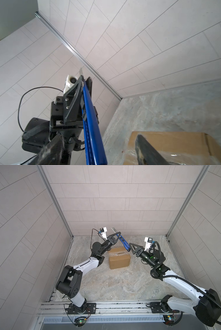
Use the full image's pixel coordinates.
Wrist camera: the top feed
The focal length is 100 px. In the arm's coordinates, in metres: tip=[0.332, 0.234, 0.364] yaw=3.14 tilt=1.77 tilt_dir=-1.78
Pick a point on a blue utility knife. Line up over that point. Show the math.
Blue utility knife: at (90, 118)
Going straight down, the gripper lands at: (99, 143)
Offset right in the picture ≈ 0.000 m
Offset up in the picture ≈ 0.028 m
Picture right, in the arm's axes = (cos(yaw), sin(yaw)) = (cos(3.14), sin(3.14)) = (-1.000, 0.002)
Picture up, in the arm's axes = (-sin(yaw), cos(yaw)) = (-0.002, -1.000)
Move = offset right × picture right + offset up × picture up = 0.000 × (-1.000, 0.002) + 0.028 × (-0.002, -1.000) = (0.000, -0.028) m
Goal = tip + move = (0.332, 0.234) + (0.000, -0.028) = (0.332, 0.206) m
Distance to move = √(0.000² + (-0.028)²) = 0.028 m
Lined up already (within 0.02 m)? 0.028 ≥ 0.02, so no
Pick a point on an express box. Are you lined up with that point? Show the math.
Express box: at (175, 142)
Going straight down, the gripper lands at: (99, 143)
Offset right in the picture ≈ 0.057 m
Offset up in the picture ≈ 0.102 m
Picture right, in the arm's axes = (cos(yaw), sin(yaw)) = (cos(3.14), sin(3.14)) = (-1.000, 0.002)
Picture up, in the arm's axes = (-sin(yaw), cos(yaw)) = (-0.002, -1.000)
Move = offset right × picture right + offset up × picture up = 0.057 × (-1.000, 0.002) + 0.102 × (-0.002, -1.000) = (-0.057, -0.102) m
Goal = tip + move = (0.332, 0.234) + (-0.057, -0.102) = (0.275, 0.132) m
Distance to move = √((-0.057)² + (-0.102)²) = 0.117 m
Lined up (within 0.02 m)? 0.117 ≥ 0.02, so no
